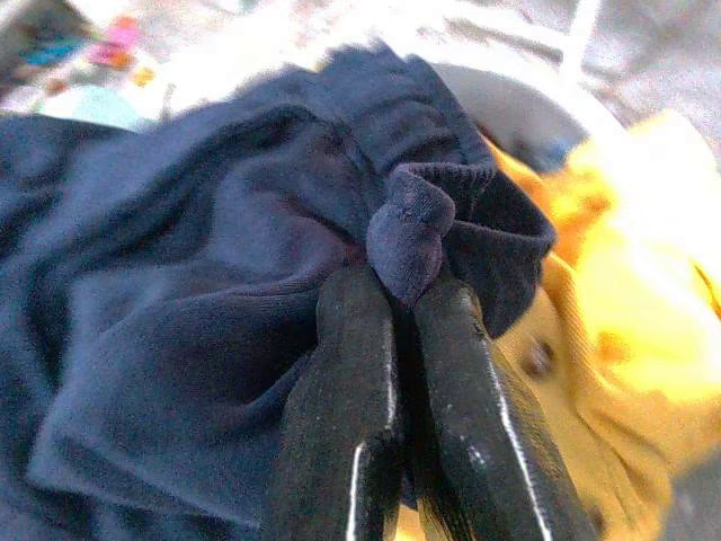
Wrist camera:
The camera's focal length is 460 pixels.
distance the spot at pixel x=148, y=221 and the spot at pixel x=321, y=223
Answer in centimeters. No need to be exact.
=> 4 cm
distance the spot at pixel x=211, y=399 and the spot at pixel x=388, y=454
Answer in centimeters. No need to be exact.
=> 4 cm
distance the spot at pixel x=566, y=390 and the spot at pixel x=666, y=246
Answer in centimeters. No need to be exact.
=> 6 cm
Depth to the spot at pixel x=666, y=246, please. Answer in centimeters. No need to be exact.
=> 16 cm
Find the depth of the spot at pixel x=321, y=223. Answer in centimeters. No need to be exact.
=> 11 cm
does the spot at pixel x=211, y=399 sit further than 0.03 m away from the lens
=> yep
